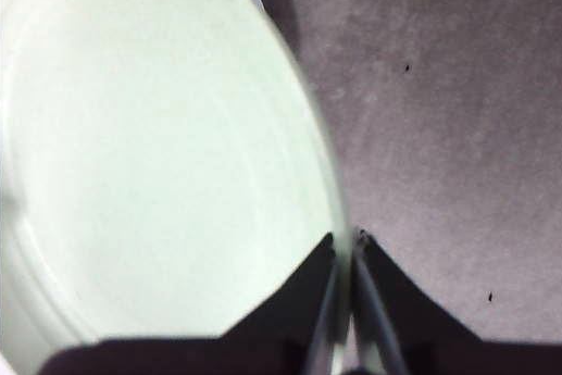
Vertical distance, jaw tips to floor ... 22 centimeters
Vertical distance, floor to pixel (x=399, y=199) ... 0 centimeters
